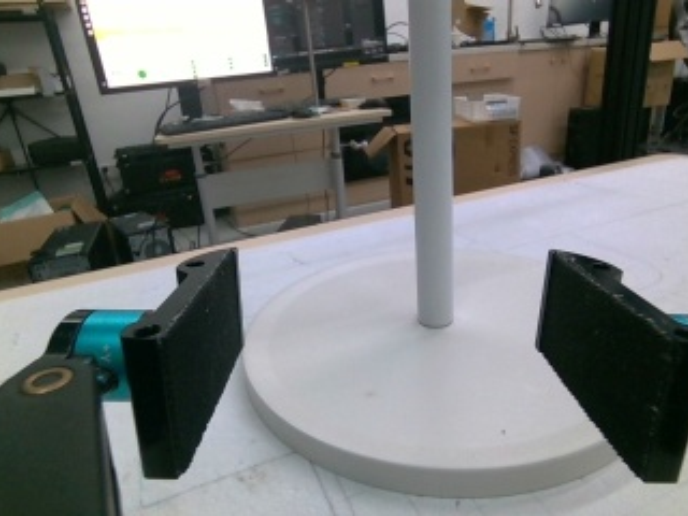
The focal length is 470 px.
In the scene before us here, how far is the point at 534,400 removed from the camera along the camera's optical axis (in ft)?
0.623

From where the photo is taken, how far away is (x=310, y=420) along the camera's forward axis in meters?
0.189

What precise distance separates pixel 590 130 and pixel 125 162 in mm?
2813

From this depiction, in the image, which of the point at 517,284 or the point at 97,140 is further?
the point at 97,140

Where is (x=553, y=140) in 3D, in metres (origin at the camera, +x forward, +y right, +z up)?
(3.235, 1.462, 0.817)

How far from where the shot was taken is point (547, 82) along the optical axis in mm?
3086

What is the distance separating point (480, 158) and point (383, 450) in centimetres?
190.1

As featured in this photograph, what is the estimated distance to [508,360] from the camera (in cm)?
21.7

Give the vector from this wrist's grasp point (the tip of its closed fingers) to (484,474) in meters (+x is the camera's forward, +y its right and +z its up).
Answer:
(0.045, 0.038, -0.066)

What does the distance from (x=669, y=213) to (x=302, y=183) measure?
1727mm

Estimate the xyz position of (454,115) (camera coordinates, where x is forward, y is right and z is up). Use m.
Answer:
(2.098, 0.499, 0.645)

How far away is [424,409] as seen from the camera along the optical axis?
0.191 meters

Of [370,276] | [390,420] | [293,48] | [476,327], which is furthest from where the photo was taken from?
[293,48]

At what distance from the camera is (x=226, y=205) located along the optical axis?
2006mm

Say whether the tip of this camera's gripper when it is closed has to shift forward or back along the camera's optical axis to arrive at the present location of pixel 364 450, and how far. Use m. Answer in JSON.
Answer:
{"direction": "forward", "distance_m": 0.058}

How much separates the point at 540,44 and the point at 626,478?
3.401 metres

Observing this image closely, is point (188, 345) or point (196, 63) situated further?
point (196, 63)

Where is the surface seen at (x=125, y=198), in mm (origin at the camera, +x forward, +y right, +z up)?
(2716, -1269, 345)

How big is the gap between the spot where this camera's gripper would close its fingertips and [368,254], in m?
0.269

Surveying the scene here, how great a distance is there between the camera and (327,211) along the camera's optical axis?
2666 mm

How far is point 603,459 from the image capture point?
16.7cm

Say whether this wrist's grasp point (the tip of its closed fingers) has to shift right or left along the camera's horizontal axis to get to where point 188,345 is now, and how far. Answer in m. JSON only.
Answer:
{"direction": "left", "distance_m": 0.035}

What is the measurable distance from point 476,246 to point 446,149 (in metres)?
0.178

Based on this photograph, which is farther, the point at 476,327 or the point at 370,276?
the point at 370,276

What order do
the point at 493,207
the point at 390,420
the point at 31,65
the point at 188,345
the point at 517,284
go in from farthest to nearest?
the point at 31,65, the point at 493,207, the point at 517,284, the point at 390,420, the point at 188,345

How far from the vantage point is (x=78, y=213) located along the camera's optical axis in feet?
7.657

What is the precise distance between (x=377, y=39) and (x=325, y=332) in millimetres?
1905
